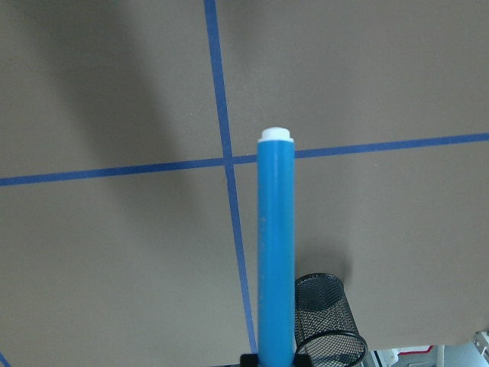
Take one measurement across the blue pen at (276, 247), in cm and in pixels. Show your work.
True size ≈ 1.3 cm
Edge pixels: (258, 247), (294, 247)
Apparent size = 294 − 258 = 36 px
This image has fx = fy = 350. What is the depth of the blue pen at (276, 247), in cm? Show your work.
Distance = focal length × true size / apparent size = 350 × 1.3 / 36 = 12.6 cm
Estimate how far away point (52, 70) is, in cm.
33.3
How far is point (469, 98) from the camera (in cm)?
36.3
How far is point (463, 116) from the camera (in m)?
0.37
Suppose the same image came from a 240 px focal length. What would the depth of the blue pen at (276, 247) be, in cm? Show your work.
Distance = focal length × true size / apparent size = 240 × 1.3 / 36 = 8.7 cm
